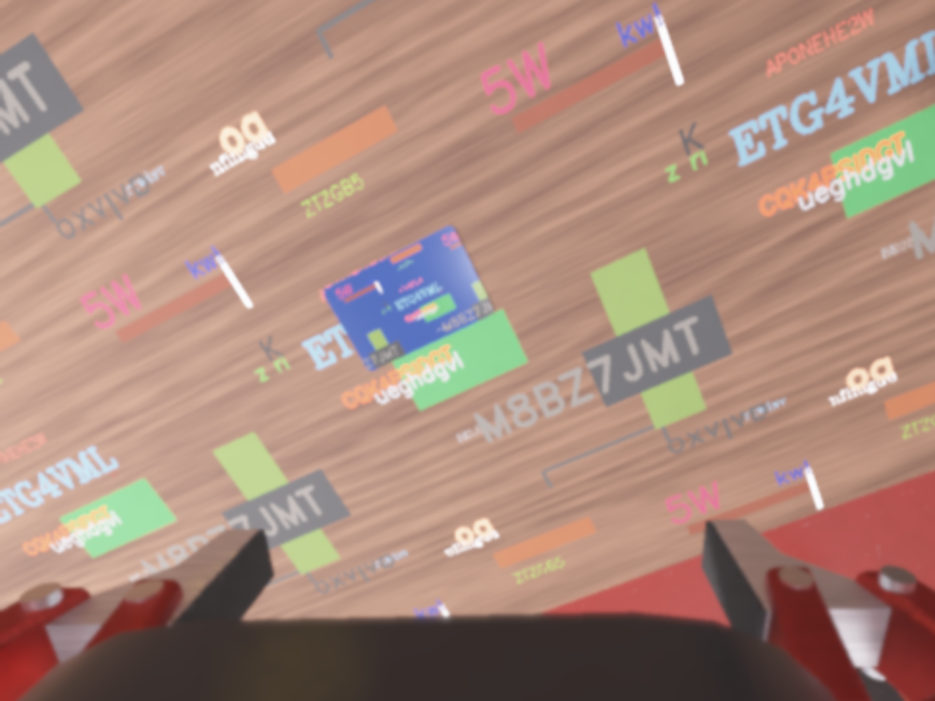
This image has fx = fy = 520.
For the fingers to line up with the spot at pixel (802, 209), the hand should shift 154 millimeters right.
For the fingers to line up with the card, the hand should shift 63 millimeters left.
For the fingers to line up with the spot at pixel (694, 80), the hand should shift 90 millimeters right.
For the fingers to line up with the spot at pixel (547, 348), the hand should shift 17 millimeters right.
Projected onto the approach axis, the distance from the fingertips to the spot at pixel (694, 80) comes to 215 millimeters.
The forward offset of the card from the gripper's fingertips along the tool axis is 221 millimeters.
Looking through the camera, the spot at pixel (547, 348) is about 309 millimeters away.
